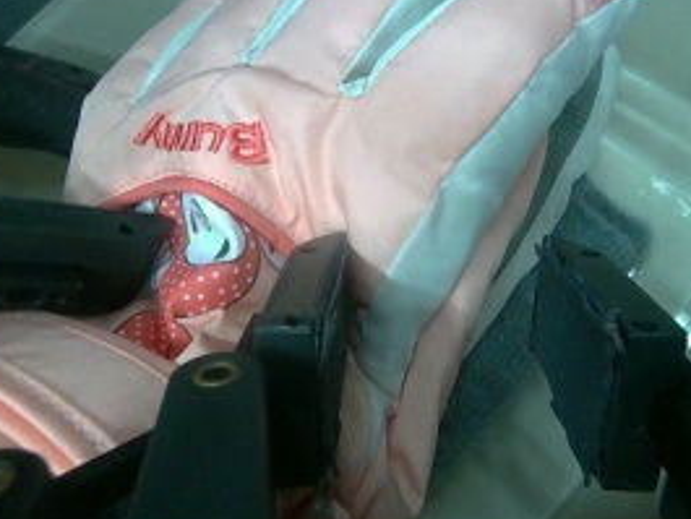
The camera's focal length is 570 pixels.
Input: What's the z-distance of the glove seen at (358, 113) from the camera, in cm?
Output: Roughly 9.0 cm.
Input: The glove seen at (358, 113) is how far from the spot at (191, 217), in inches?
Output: Roughly 1.3 in.
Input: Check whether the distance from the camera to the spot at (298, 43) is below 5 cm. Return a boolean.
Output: False
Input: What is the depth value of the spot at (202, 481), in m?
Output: Roughly 0.052 m.
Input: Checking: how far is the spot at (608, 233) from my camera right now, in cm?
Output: Roughly 15.7 cm.
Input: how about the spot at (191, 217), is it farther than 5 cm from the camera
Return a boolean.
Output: True
